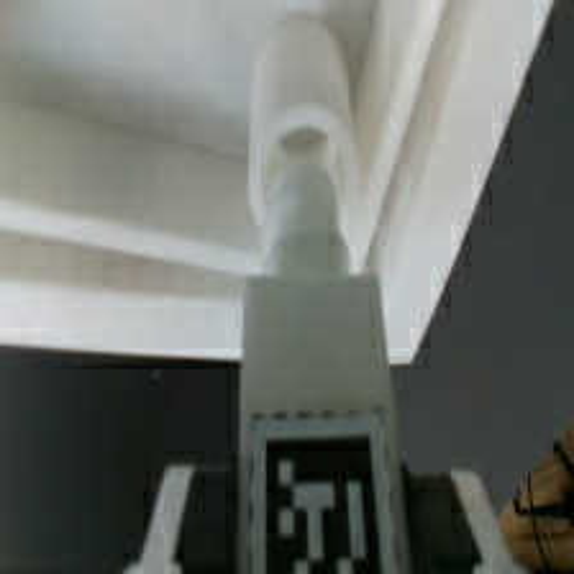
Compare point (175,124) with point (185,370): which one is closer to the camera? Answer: Point (175,124).
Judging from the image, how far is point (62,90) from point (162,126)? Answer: 1.2 inches.
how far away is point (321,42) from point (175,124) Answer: 2.1 inches.
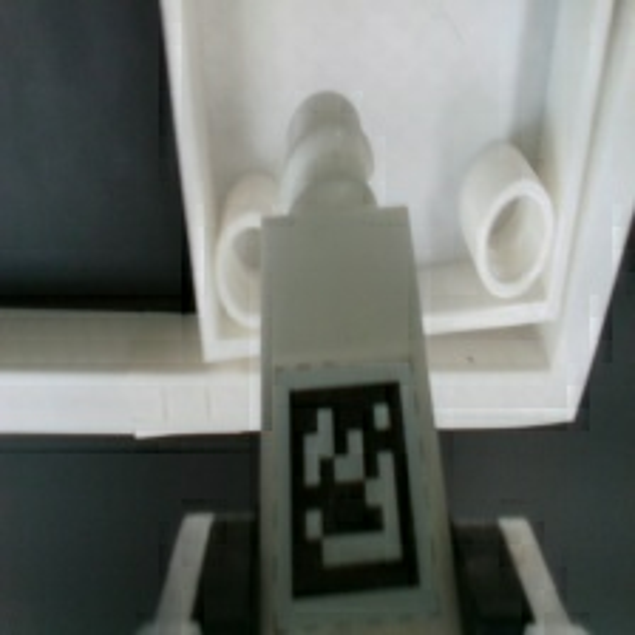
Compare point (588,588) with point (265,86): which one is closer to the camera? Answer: Point (265,86).
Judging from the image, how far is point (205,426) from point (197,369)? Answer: 0.7 inches.
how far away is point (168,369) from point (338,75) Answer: 4.4 inches.
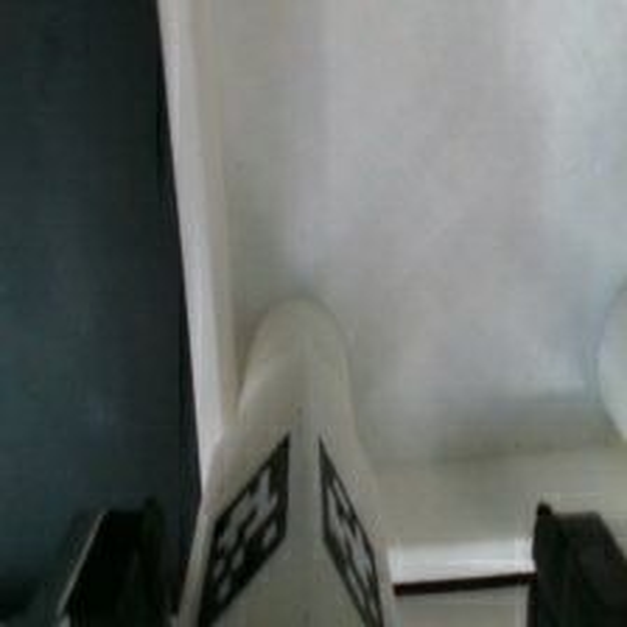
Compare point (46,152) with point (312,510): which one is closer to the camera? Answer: Point (312,510).
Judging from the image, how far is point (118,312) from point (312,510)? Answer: 3.5 inches.
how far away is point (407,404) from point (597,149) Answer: 2.8 inches.
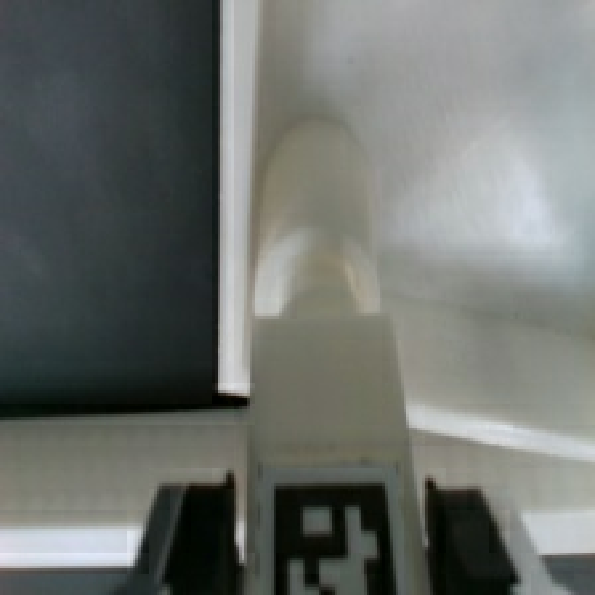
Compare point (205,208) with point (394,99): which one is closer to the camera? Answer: Point (394,99).
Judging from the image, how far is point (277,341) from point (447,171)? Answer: 2.7 inches.
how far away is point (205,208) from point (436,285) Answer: 3.0 inches.
